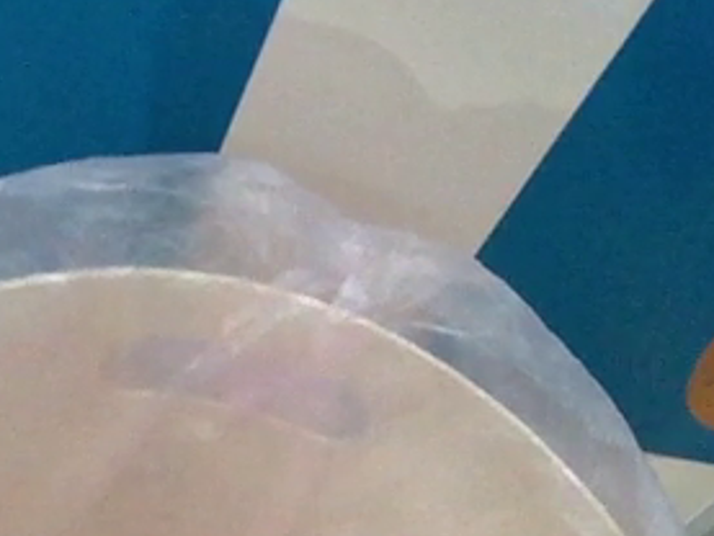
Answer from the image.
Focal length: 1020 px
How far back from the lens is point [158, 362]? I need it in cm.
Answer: Somewhere near 30.8 centimeters.
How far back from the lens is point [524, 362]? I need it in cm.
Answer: Somewhere near 30.6 centimeters.
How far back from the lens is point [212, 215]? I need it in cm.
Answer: Somewhere near 29.0 centimeters.
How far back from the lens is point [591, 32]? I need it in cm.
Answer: Somewhere near 37.4 centimeters.
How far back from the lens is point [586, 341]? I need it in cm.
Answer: Somewhere near 50.4 centimeters.
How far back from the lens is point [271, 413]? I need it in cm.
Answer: Somewhere near 32.8 centimeters.
